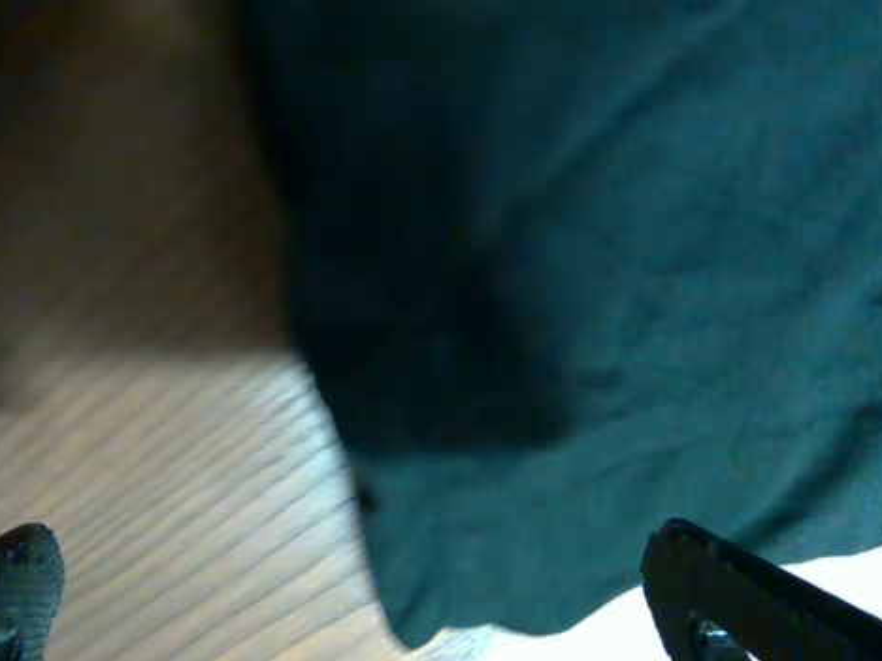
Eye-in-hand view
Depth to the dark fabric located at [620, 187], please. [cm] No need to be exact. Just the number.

11

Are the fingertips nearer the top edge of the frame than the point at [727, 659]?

yes

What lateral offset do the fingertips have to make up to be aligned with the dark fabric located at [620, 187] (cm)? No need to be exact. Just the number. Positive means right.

+5

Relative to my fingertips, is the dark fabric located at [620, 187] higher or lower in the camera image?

higher

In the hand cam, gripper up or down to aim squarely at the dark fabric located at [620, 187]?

up

